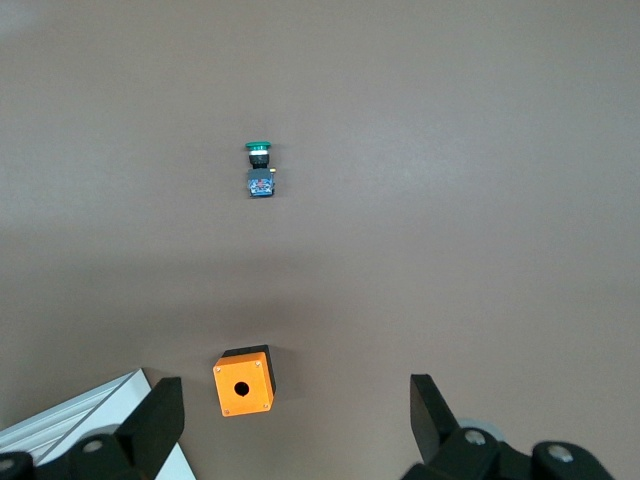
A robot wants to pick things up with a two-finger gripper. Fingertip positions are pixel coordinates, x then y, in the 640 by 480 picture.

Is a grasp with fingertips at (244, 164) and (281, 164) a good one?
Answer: Yes

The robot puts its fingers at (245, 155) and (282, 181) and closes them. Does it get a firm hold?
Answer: Yes

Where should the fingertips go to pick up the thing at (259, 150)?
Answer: [[243, 171], [281, 168]]

